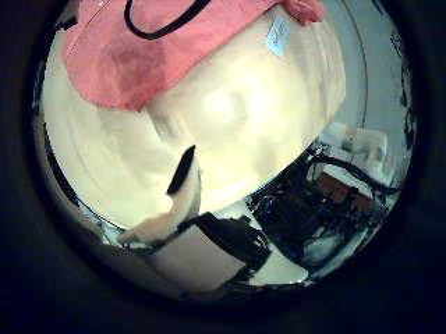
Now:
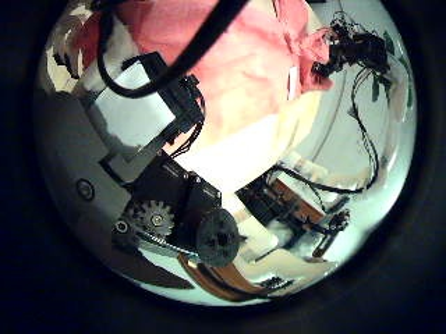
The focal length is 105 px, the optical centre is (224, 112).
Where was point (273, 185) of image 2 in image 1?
[319, 182]
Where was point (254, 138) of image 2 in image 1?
[215, 70]
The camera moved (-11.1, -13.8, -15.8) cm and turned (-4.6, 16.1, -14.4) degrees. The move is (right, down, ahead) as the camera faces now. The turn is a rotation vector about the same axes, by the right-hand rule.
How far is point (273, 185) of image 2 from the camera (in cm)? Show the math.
Same point in image 1: (319, 182)
Lens distortion: too large to triangulate
Depth by eye ~ 142.3 cm
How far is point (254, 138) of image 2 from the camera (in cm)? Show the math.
Same point in image 1: (215, 70)
Lens distortion: small
With the camera's turn undone = (215, 70) rotated by (4.6, -16.1, 14.4) degrees = (196, 52)
Disparity in y = 52 - 138 = -86 px
Pixels from centre = 52 - 112 = -60 px
Depth = (focal length * move down - pixels from centre * move ahead) / disparity = (105 * (-13.8) - (-60) * (-15.8)) / (-86) = (-1449 - 948) / (-86) = -2397 / (-86) = 27.9 cm
